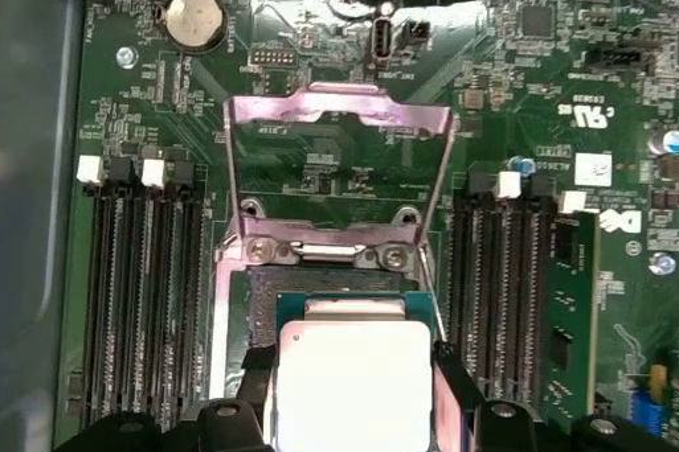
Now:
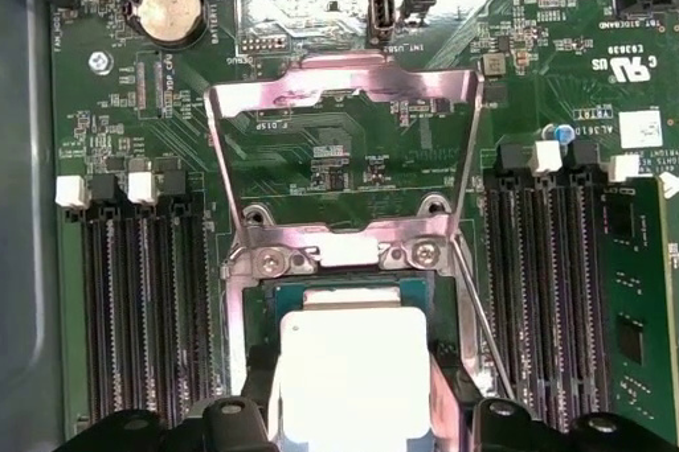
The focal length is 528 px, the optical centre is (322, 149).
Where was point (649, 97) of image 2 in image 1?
[603, 142]
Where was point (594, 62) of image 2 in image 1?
[560, 107]
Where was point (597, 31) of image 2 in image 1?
[566, 80]
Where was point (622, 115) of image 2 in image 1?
[579, 156]
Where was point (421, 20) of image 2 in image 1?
[414, 53]
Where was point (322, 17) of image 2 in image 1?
[327, 40]
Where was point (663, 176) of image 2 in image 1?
[607, 212]
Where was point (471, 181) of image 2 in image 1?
[442, 199]
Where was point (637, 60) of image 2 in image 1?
[597, 109]
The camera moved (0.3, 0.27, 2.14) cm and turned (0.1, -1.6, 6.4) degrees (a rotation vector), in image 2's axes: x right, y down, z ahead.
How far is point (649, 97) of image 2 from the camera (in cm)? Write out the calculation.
In image 1: (603, 142)
Lens distortion: small
With the camera's turn undone = (603, 142) rotated by (-0.1, 1.6, -6.4) degrees = (620, 110)
Parallax in x = 620 - 649 = -29 px
Pixels from centre = 620 - 322 = 298 px
Depth = (focal length × move right - pixels from centre × move ahead) / parallax = (528 × 0.3 - 298 × 2.14) / (-29) = (158.4 - 637.72) / (-29) = -479.32 / (-29) = 16.5 cm
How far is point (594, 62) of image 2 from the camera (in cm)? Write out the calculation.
In image 1: (560, 107)
Lens distortion: small
With the camera's turn undone = (560, 107) rotated by (-0.1, 1.6, -6.4) degrees = (572, 80)
Parallax in x = 572 - 594 = -22 px
Pixels from centre = 572 - 322 = 250 px
Depth = (focal length × move right - pixels from centre × move ahead) / parallax = (528 × 0.3 - 250 × 2.14) / (-22) = (158.4 - 535) / (-22) = -376.6 / (-22) = 17.1 cm
